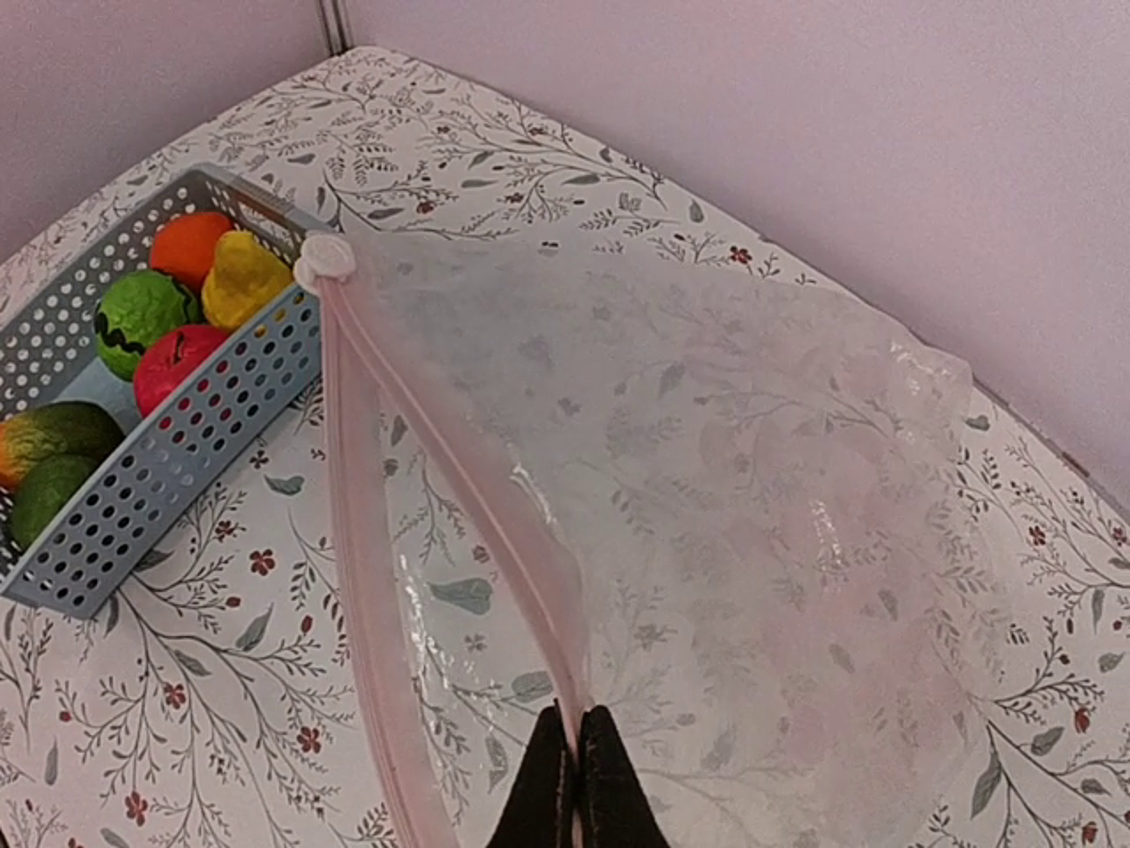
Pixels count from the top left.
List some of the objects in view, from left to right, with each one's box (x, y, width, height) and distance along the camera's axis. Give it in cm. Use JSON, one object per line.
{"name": "gray plastic basket", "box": [0, 164, 325, 454], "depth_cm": 28.4}
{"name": "green avocado", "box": [94, 270, 109, 112], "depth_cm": 31.7}
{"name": "red apple", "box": [132, 325, 96, 90], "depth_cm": 30.1}
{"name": "orange fruit", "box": [150, 212, 83, 81], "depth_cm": 35.8}
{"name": "yellow pear", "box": [201, 231, 92, 101], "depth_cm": 33.6}

